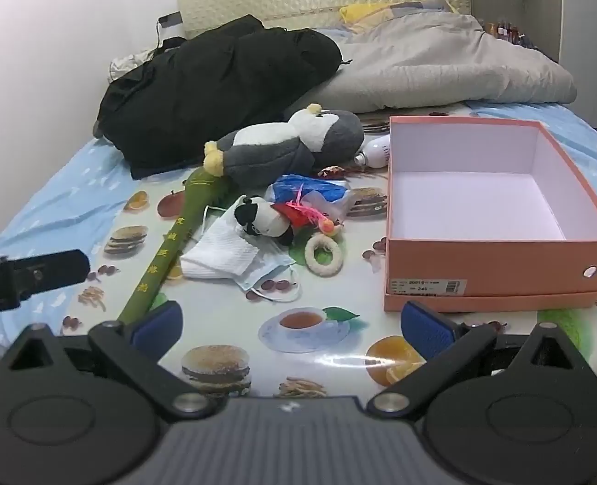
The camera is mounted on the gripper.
[request] how far between the food-print mat at 241,306 and the blue bag at 308,186
Use a full sentence.
[reply] As the crow flies, the food-print mat at 241,306 to the blue bag at 308,186 is 234 millimetres.
[request] Which of the orange box at 494,209 or the black coat at 213,85 is the shorter distance from the camera? Use a full sentence.
[reply] Between the orange box at 494,209 and the black coat at 213,85, the one more in the foreground is the orange box.
[request] Give me the depth of the blue bag at 308,186. Use a full sentence.
[reply] In camera coordinates, the blue bag at 308,186 has a depth of 573 millimetres.
